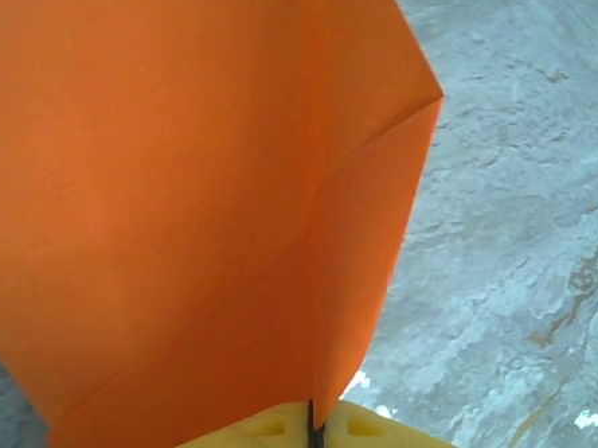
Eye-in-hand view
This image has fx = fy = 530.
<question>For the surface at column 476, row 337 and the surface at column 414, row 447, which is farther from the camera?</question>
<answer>the surface at column 476, row 337</answer>
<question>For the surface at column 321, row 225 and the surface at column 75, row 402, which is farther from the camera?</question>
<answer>the surface at column 321, row 225</answer>
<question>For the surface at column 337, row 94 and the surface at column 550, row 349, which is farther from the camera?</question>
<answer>the surface at column 550, row 349</answer>
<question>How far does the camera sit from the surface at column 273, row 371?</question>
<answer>119 mm</answer>
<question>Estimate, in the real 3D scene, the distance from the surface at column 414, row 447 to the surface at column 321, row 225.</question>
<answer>67 mm</answer>
